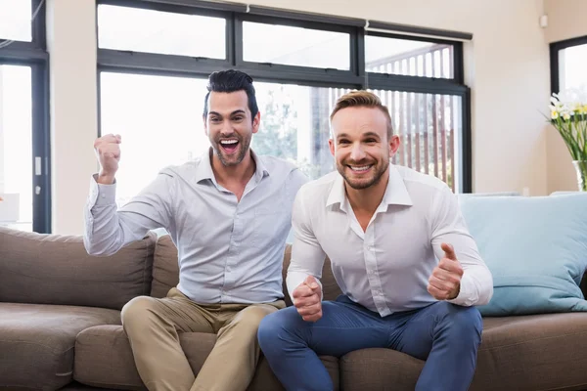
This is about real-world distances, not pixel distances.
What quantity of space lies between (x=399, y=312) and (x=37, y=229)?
3.30 m

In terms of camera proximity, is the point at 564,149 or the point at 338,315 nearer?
the point at 338,315

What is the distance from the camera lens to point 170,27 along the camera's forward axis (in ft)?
16.5

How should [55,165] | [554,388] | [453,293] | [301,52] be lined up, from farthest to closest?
1. [301,52]
2. [55,165]
3. [554,388]
4. [453,293]

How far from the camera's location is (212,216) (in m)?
2.31

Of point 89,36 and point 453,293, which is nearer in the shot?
point 453,293

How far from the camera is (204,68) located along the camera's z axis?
513 cm

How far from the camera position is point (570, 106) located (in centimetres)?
451

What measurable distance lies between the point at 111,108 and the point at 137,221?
2910mm

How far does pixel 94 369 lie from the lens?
218 cm

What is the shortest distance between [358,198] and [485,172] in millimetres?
4734

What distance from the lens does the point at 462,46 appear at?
6488mm

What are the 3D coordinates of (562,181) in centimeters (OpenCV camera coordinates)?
(263, -14, 673)

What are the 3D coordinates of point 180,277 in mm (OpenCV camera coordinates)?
(-393, 284, 2393)

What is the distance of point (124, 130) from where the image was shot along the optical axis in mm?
4965

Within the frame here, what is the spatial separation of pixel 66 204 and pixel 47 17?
1275 millimetres

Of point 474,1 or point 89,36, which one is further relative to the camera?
point 474,1

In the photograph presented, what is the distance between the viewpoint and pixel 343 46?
5.80 metres

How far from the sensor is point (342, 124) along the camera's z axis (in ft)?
6.63

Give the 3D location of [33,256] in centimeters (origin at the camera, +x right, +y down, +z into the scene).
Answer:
(-108, 25, 285)

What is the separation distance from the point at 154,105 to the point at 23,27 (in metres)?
1.02

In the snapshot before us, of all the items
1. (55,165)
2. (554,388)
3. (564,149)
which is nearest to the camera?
(554,388)

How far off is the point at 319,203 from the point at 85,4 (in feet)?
10.5
